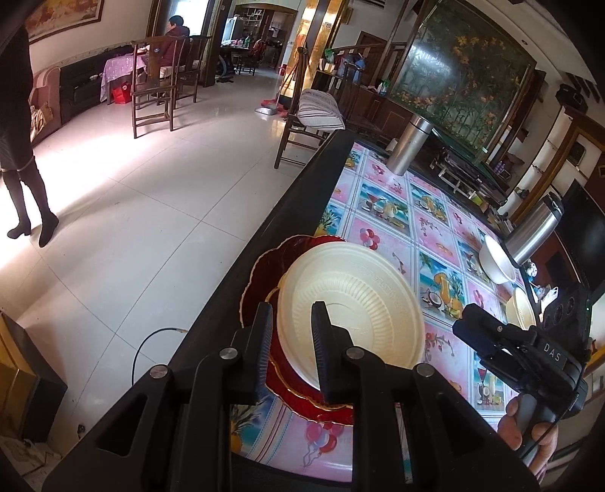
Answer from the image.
**Please compute the straight-line distance between the cream ribbed bowl near (x=351, y=302) and the patterned tablecloth near (x=389, y=212). (Unit: centimeters) Roughly is fine.**
33

**Depth estimate for the cream ribbed bowl near (x=351, y=302), please. (Unit: centimeters) Roughly is fine.**
19

**Is it the case that the patterned tablecloth near (x=389, y=212) is closer to the camera than the spot at (x=384, y=245)? Answer yes or no.**
no

**40 centimeters: is the spot at (x=400, y=317) farther than that from the camera? Answer yes or no.**
no

**How far from the camera would you say the spot at (x=306, y=175) is in centimeters? Roughly is fine.**
45

**how far away is the spot at (x=191, y=245) from the camera in this shot
(Unit: centimeters) Roughly is fine.**
117

**How big is the depth gap between the spot at (x=314, y=59) and the spot at (x=187, y=252) in centimeters? Roughly is fine.**
122

